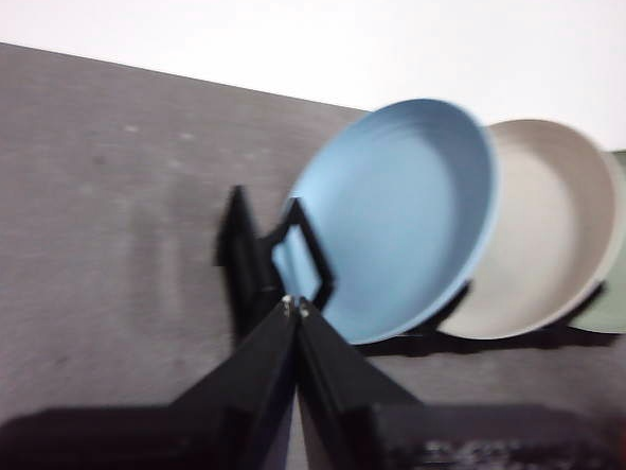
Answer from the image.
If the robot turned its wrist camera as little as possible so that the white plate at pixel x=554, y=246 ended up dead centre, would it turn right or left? right
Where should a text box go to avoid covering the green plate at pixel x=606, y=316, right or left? left
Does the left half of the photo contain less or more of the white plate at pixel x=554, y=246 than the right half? less
